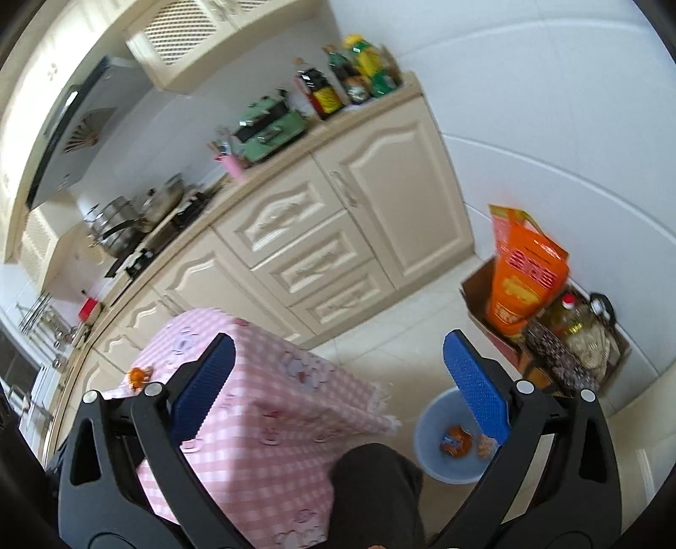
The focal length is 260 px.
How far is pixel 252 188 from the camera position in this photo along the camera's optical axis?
756 mm

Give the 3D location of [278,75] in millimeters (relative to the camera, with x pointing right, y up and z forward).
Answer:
(-296, 895, 1005)

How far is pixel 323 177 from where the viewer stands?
0.783 metres

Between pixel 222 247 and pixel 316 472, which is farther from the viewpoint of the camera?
pixel 222 247

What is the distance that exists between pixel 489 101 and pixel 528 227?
13.39 inches

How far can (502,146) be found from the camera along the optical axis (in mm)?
506

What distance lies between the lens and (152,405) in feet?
0.183

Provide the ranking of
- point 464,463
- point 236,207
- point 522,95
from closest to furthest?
point 522,95 < point 464,463 < point 236,207

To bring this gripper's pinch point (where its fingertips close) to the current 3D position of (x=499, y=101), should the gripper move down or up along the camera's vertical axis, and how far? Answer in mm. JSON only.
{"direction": "up", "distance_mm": 382}

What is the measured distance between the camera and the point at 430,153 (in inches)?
31.37

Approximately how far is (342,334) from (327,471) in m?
0.878

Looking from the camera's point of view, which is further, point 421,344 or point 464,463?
point 421,344

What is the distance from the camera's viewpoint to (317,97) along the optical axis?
86.6 cm

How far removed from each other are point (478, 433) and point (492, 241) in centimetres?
67.3

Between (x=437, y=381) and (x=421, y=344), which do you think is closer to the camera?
(x=437, y=381)

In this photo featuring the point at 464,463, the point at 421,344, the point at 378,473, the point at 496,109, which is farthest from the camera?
the point at 421,344

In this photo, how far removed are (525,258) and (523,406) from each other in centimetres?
69.6

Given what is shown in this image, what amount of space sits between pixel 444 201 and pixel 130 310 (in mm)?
1404

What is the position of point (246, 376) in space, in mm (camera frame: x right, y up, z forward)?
(-107, -133, 265)

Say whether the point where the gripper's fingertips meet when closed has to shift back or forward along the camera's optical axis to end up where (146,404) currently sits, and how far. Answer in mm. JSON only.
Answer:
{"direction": "back", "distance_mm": 74}

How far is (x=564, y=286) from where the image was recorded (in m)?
0.489

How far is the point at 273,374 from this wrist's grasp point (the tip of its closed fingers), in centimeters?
22.6

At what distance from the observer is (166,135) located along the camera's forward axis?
1020 millimetres

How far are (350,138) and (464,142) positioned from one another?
0.349 meters

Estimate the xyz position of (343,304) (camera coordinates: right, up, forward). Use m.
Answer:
(0.015, -0.182, 1.073)

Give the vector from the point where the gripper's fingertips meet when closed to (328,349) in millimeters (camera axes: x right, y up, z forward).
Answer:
(-54, -375, 1032)

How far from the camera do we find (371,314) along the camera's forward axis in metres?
1.142
